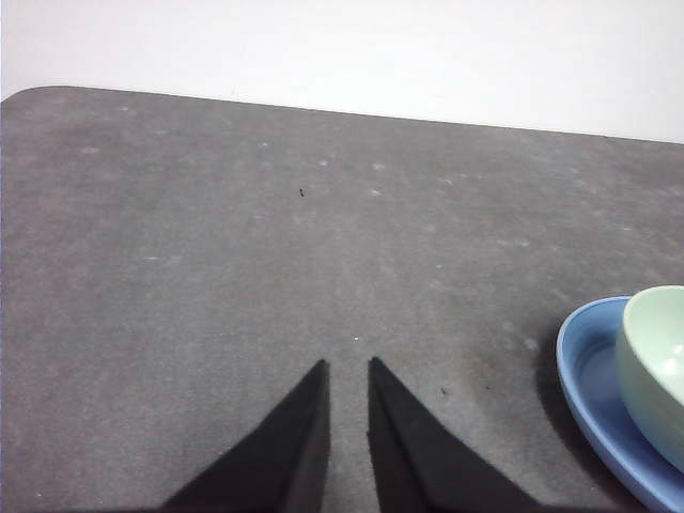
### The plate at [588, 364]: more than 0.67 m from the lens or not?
No.

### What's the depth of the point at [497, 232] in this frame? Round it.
About 46 cm.

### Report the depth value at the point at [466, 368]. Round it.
About 30 cm.

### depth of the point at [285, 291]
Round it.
About 34 cm.

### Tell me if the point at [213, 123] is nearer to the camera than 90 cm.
Yes.

